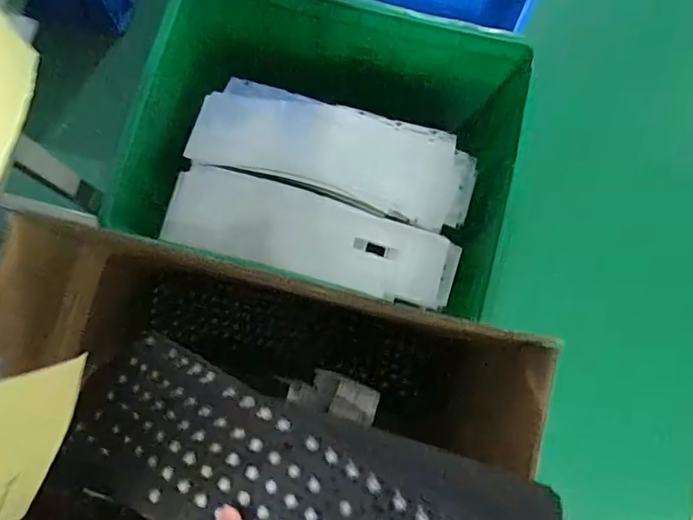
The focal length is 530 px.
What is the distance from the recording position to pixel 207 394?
0.46 meters

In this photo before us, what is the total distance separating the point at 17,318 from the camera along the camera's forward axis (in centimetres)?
60.7

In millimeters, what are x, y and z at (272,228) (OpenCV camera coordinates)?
(-124, -53, 865)

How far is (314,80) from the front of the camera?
101.4 cm

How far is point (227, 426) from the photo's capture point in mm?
440

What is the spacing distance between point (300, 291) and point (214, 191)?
0.725ft

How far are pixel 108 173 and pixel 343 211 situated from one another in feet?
1.23

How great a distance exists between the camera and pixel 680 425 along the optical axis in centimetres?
125.8

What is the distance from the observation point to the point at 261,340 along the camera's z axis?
2.688ft

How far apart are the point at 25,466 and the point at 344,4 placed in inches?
34.55

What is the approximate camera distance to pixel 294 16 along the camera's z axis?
94.1 centimetres

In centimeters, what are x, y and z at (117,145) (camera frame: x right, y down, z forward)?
(-36.3, -18.1, 81.0)

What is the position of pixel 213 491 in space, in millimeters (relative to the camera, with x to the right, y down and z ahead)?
(-107, 186, 414)

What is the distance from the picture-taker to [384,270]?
2.782ft

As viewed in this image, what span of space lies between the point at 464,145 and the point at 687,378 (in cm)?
76.7

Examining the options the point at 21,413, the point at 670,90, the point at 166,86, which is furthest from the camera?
the point at 670,90

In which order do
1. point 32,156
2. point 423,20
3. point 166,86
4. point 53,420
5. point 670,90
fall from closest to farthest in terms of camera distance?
point 53,420 → point 32,156 → point 166,86 → point 423,20 → point 670,90

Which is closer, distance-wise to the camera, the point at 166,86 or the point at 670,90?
the point at 166,86

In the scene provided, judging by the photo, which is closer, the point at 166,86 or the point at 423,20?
the point at 166,86

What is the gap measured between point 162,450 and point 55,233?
34.2 centimetres

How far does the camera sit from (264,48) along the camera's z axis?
95.5 centimetres

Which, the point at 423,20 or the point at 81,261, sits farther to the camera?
the point at 423,20

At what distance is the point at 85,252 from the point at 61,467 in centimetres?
30.6
